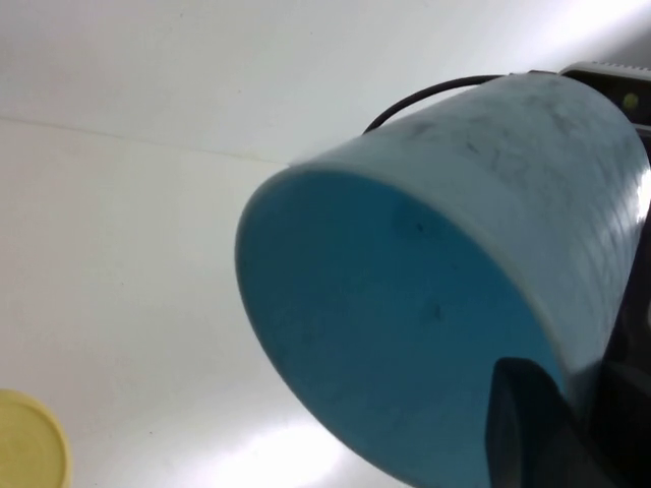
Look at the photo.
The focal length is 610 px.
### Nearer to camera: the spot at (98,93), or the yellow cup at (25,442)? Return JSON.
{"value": "yellow cup at (25,442)"}

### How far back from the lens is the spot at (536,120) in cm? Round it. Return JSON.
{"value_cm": 12}

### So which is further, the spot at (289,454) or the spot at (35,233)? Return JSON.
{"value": "spot at (289,454)"}

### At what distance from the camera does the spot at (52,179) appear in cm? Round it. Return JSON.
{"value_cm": 50}

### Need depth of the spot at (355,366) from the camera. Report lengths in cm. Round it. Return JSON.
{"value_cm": 17}

